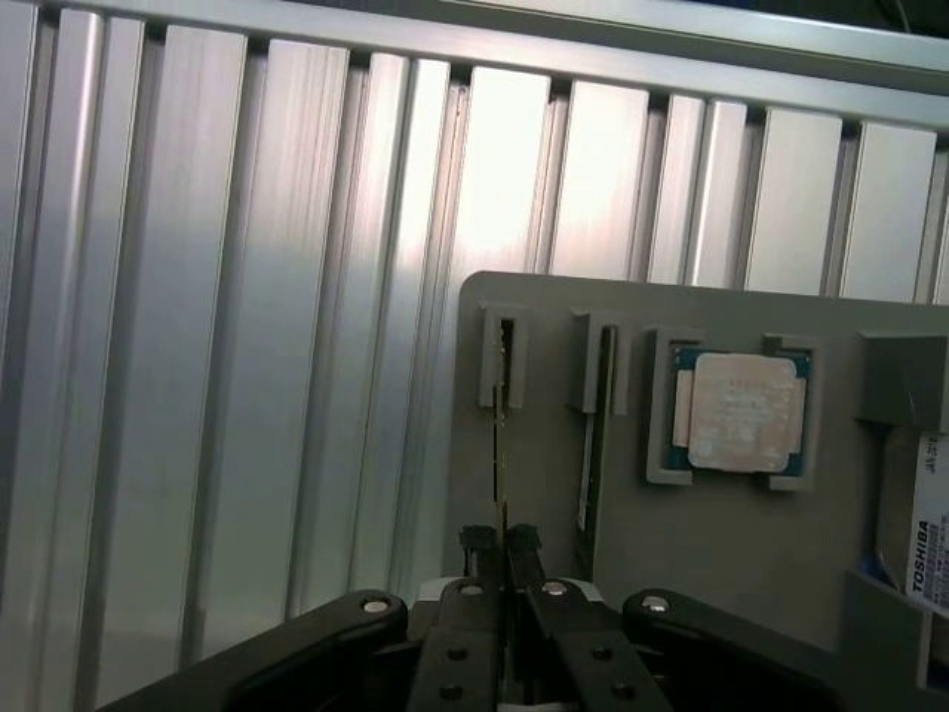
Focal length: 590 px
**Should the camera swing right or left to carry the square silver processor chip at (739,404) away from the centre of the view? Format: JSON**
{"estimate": "left"}

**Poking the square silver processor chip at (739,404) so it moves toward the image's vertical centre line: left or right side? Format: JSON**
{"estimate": "right"}

